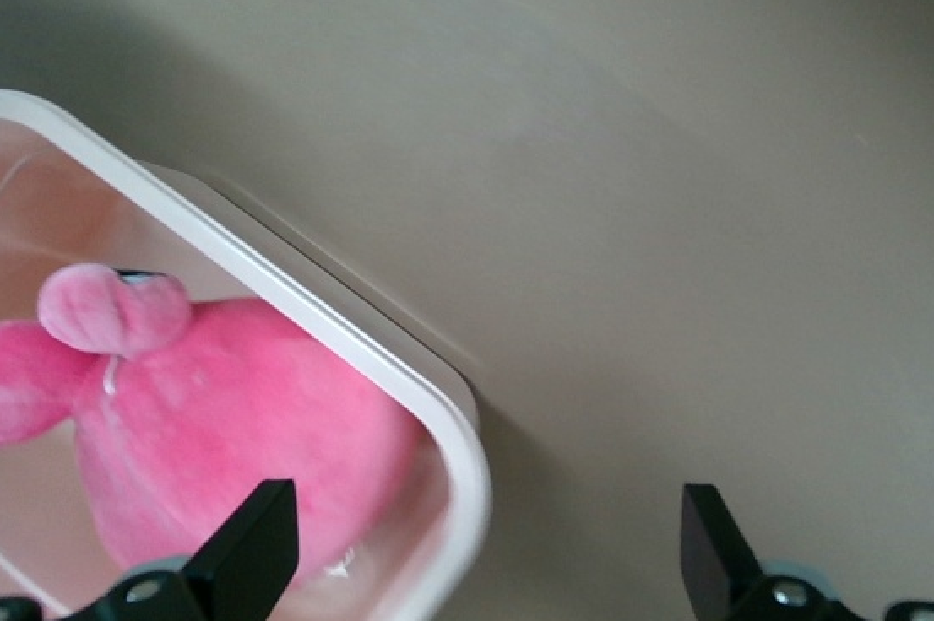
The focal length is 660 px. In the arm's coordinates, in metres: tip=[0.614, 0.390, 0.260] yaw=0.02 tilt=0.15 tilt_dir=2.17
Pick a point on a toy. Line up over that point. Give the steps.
Toy: at (195, 402)
Spot straight below the gripper: (553, 359)
Gap right in the image ≈ -0.162 m
Gap up in the image ≈ -0.003 m
Image right, in the arm's axes = (cos(yaw), sin(yaw)) = (cos(0.02), sin(0.02)) = (1.000, 0.020)
Image up, in the arm's axes = (-sin(yaw), cos(yaw)) = (-0.020, 1.000)
Move = gap right × image right + gap up × image up = -0.162 × (1.000, 0.020) + (-0.003) × (-0.020, 1.000) = (-0.162, -0.006) m
Target = tip + move = (0.614, 0.390) + (-0.162, -0.006) = (0.452, 0.384) m
Distance to move = √((-0.162)² + (-0.006)²) = 0.162 m
Lined up before moving (within 0.02 m)? 0.162 ≥ 0.02, so no
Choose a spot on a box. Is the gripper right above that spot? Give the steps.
Box: at (75, 201)
Spot straight below the gripper: (553, 359)
Gap right in the image ≈ -0.293 m
Gap up in the image ≈ 0.105 m
Image right, in the arm's axes = (cos(yaw), sin(yaw)) = (cos(0.02), sin(0.02)) = (1.000, 0.020)
Image up, in the arm's axes = (-sin(yaw), cos(yaw)) = (-0.020, 1.000)
Move = gap right × image right + gap up × image up = -0.293 × (1.000, 0.020) + 0.105 × (-0.020, 1.000) = (-0.295, 0.099) m
Target = tip + move = (0.614, 0.390) + (-0.295, 0.099) = (0.319, 0.489) m
Distance to move = √((-0.295)² + 0.099²) = 0.311 m
Lined up (within 0.02 m)? 0.311 ≥ 0.02, so no
